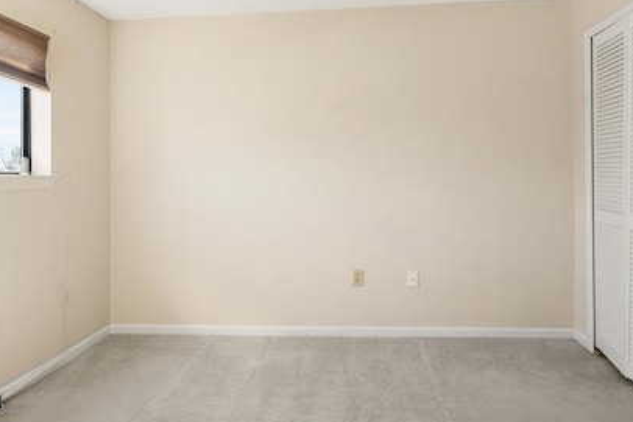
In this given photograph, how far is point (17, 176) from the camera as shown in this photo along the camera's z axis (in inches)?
92.5

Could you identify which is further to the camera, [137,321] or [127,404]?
[137,321]

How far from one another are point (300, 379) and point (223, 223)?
134cm

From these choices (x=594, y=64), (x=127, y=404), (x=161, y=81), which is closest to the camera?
(x=127, y=404)

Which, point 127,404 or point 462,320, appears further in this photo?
point 462,320

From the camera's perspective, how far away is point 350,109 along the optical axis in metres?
3.13

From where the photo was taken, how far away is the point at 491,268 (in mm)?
3119

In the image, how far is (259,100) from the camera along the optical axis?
3176 mm

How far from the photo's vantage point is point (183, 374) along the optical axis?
264 centimetres

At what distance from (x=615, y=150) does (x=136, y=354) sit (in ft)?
11.5

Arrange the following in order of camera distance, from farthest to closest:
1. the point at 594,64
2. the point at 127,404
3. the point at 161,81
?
1. the point at 161,81
2. the point at 594,64
3. the point at 127,404

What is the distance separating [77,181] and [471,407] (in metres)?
2.91

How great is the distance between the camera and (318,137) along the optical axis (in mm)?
3161

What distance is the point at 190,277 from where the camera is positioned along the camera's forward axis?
3.31 meters

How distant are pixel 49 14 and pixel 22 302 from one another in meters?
1.83

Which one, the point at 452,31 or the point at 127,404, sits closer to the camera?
the point at 127,404

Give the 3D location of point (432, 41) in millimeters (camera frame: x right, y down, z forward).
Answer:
(891, -1310, 3050)

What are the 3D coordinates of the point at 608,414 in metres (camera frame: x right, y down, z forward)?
(1.50, 1.04, 2.13)

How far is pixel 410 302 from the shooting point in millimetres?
3188

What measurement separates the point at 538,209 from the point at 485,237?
446mm

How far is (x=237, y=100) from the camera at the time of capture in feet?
10.5

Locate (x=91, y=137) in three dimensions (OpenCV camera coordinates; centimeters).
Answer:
(-169, -56, 304)

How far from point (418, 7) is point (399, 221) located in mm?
1663
